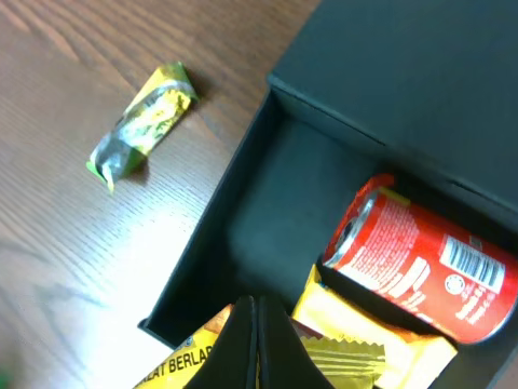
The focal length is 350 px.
A ruler laid along the green packet seen at (161, 103) would read about 11.0 centimetres.
A grasp on the green packet seen at (161, 103) requires a jaw opening of about 3.7 centimetres.
Measured in 3D, the distance from the yellow snack packet seen at (420, 354) to the box seen at (436, 91) is 17.7 centimetres.
